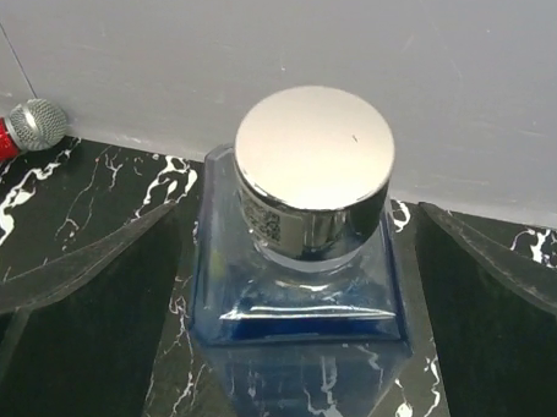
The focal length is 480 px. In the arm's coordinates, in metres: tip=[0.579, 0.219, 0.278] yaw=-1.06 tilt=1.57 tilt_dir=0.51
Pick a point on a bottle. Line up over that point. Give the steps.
Bottle: at (299, 325)
Spot straight below the gripper: (297, 216)
Error right in the image ≈ 0.001 m
Error up in the image ≈ -0.041 m
Image right, in the arm's axes = (cos(yaw), sin(yaw)) = (cos(-1.06), sin(-1.06)) = (0.489, -0.872)
Image up, in the arm's axes = (-sin(yaw), cos(yaw)) = (0.872, 0.489)
Move = error right × image right + error up × image up = 0.001 × (0.489, -0.872) + (-0.041) × (0.872, 0.489) = (-0.035, -0.021) m
New position = tip + move = (0.579, 0.219) + (-0.035, -0.021) = (0.544, 0.198) m
Distance to move = √((-0.035)² + (-0.021)²) = 0.041 m
Lined up before moving (within 0.02 m)? 0.041 ≥ 0.02, so no
